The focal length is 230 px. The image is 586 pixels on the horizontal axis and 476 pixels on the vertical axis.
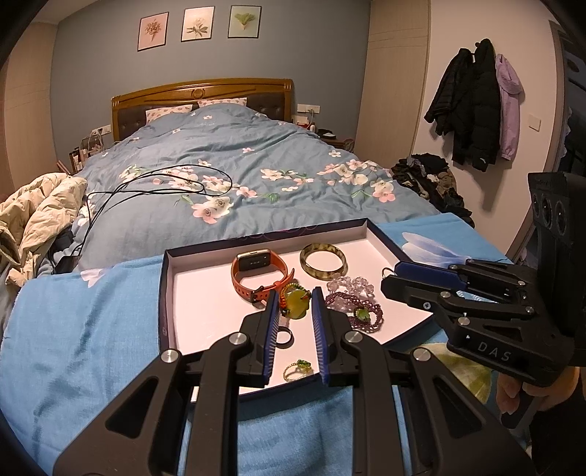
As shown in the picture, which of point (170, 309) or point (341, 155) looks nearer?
point (170, 309)

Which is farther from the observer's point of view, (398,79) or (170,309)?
(398,79)

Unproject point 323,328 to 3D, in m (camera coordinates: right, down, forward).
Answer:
(0.012, 0.037, 0.084)

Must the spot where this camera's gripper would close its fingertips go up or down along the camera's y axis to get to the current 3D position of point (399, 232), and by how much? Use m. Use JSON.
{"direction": "up", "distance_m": 0.043}

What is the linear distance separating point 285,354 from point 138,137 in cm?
181.7

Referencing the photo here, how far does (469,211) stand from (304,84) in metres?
1.913

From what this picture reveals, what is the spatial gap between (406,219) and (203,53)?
2.178 meters

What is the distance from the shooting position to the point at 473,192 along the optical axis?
1205mm

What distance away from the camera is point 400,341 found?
0.654 feet

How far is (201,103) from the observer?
63.62 inches

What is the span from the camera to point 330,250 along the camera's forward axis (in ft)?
1.024

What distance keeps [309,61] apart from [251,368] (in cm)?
250.7

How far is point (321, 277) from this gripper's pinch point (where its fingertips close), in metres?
0.142

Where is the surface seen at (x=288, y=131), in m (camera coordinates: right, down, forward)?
(-0.035, -0.645, 1.275)

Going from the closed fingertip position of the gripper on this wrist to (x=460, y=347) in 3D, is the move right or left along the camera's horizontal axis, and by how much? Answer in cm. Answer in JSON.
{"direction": "right", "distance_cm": 8.4}

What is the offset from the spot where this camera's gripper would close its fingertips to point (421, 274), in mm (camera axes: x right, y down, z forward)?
(97, -6, 21)

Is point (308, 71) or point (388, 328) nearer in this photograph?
point (388, 328)

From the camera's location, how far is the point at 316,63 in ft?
5.925

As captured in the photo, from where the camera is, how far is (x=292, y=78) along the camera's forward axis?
73.11 inches

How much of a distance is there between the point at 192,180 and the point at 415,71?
6.592ft

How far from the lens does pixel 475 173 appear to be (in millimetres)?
1148

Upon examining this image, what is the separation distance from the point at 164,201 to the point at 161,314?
38.5 cm

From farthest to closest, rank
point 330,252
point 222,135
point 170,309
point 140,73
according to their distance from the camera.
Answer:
1. point 140,73
2. point 222,135
3. point 330,252
4. point 170,309

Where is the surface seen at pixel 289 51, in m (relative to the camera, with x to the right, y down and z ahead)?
(-0.042, -1.822, 1.663)

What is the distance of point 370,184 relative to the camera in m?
0.767

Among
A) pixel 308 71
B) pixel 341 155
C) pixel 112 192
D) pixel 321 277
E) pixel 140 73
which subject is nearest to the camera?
pixel 321 277

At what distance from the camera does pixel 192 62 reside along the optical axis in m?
1.449
